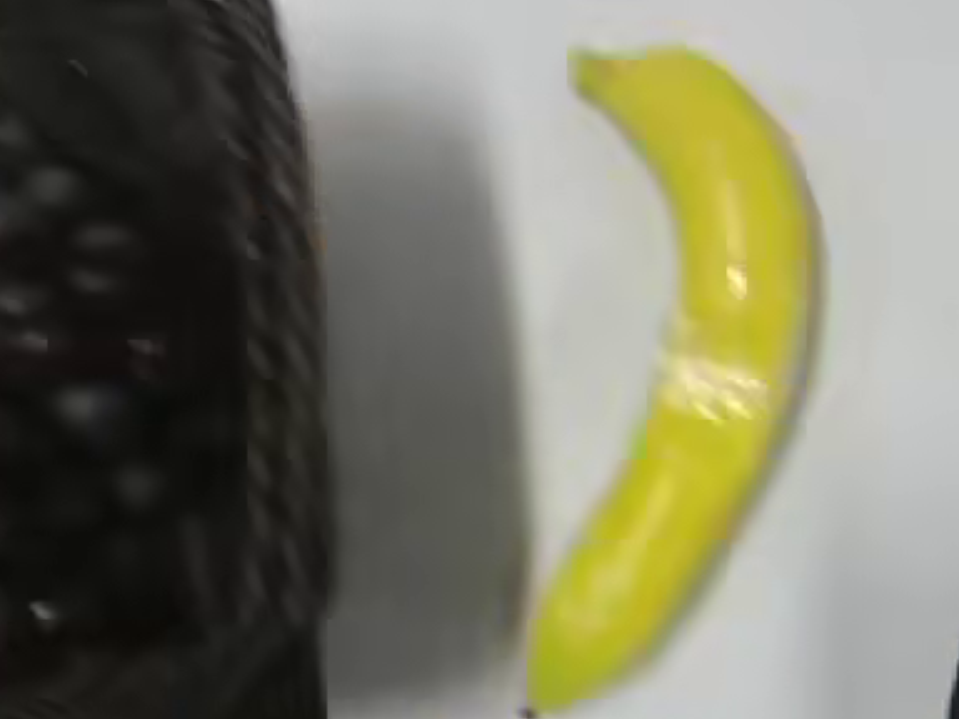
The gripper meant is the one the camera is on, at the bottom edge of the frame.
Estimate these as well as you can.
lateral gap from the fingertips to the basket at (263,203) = Left by 7 cm
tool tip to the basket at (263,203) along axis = 15 cm
